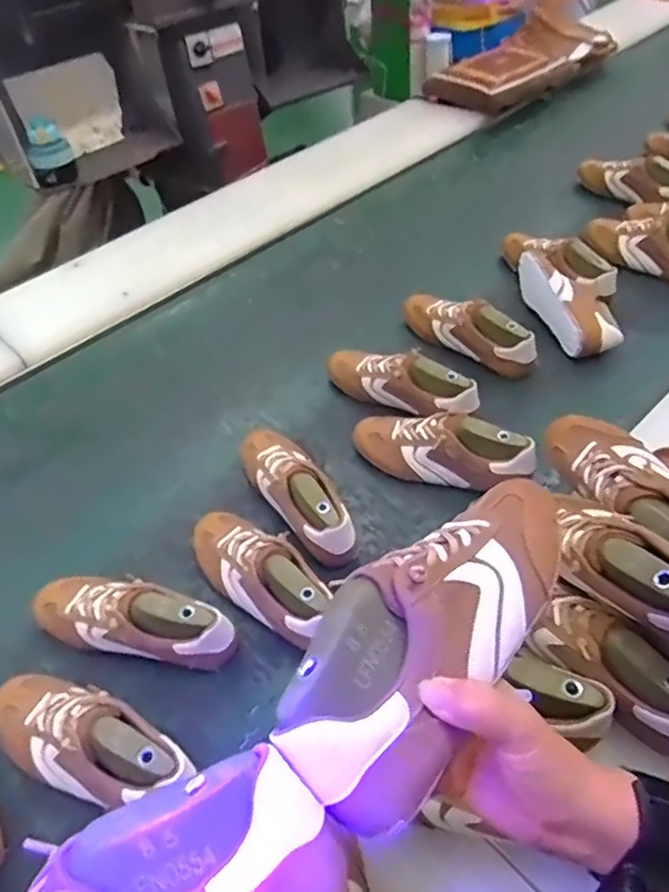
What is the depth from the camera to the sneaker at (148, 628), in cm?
73.6
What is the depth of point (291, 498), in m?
0.81
